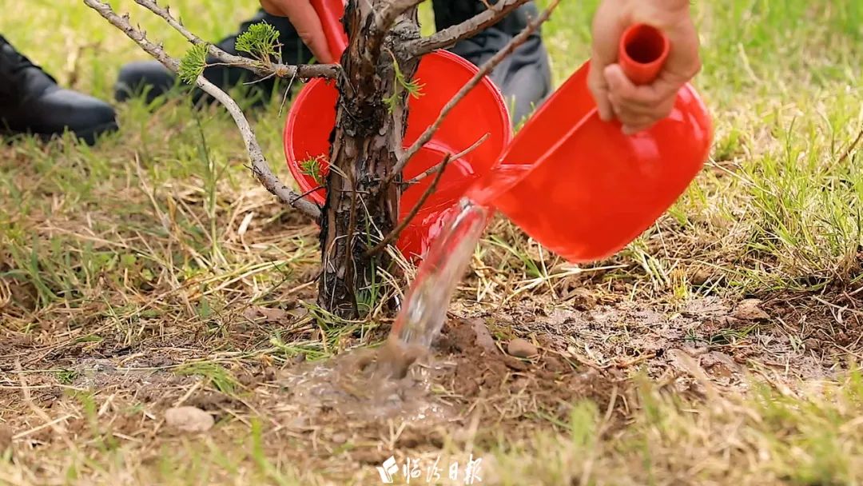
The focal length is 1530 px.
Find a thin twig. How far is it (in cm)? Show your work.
Position in the image: (412, 211)
Endpoints: (370, 256), (451, 154)
Apparent size = √((451 - 370)² + (256 - 154)²) = 130 px
Actual size ≈ 11.0 cm
Depth = focal length · actual size / apparent size = 1530 · 11.0 / 130 = 129.5 cm
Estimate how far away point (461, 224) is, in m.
1.272
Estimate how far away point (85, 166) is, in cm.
182.5
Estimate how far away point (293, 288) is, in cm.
149.5
